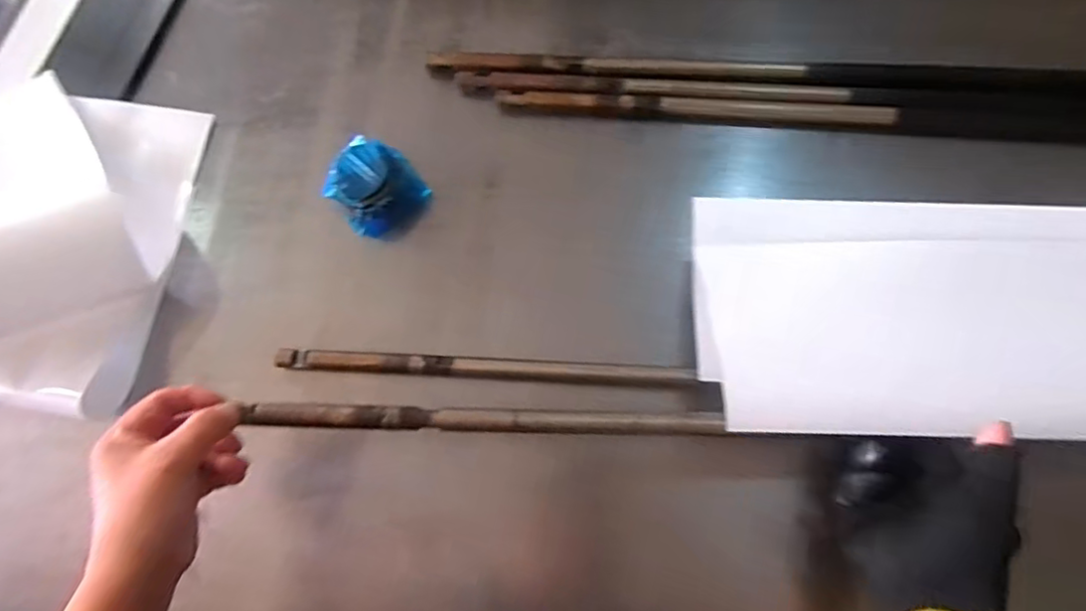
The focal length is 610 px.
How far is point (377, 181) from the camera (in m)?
0.509
